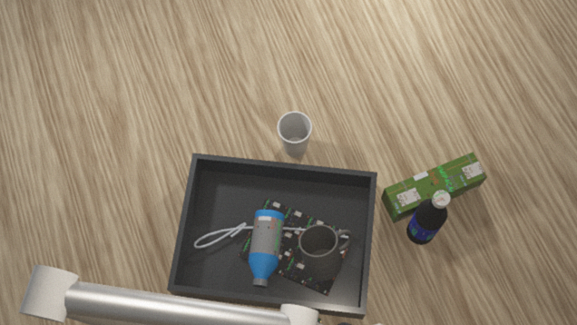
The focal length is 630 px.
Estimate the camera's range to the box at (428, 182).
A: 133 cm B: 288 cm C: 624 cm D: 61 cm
A
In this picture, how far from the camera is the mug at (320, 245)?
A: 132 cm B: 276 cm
A
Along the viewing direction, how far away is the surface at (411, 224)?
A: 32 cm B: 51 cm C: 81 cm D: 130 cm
D
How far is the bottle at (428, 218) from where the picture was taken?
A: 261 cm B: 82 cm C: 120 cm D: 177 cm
C
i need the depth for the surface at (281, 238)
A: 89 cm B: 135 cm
B
